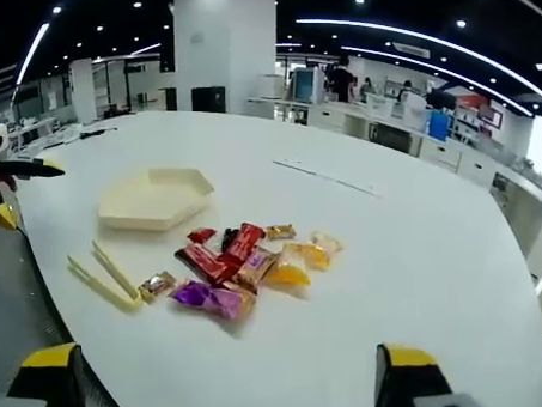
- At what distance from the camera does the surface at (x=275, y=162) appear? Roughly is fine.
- 67 centimetres
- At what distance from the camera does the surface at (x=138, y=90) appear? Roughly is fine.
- 533 centimetres
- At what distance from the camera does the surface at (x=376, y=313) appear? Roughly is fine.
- 25 centimetres
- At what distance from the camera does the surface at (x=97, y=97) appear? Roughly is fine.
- 478 centimetres
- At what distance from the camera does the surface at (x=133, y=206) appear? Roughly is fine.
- 41 centimetres
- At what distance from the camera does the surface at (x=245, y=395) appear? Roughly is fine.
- 16 centimetres
